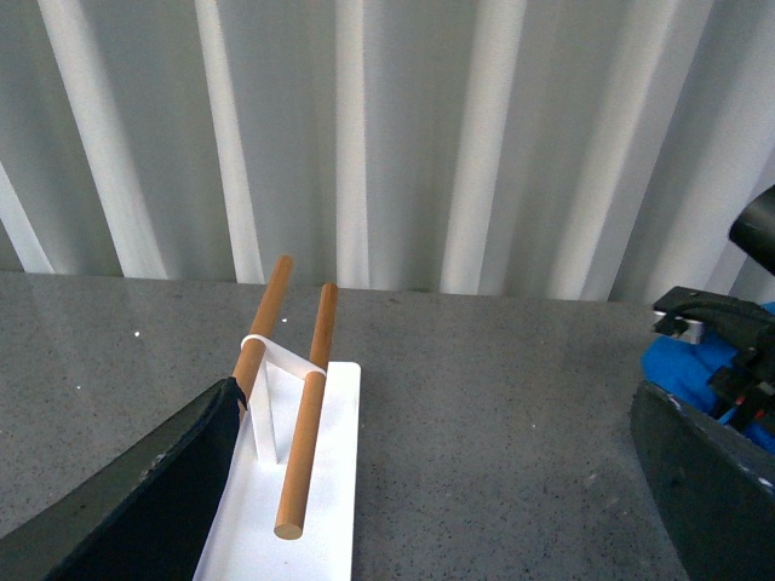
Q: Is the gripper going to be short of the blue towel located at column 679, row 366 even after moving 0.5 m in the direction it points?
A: no
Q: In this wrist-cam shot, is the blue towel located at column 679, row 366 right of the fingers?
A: yes
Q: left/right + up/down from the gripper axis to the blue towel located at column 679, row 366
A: right: 0.234 m; down: 0.177 m
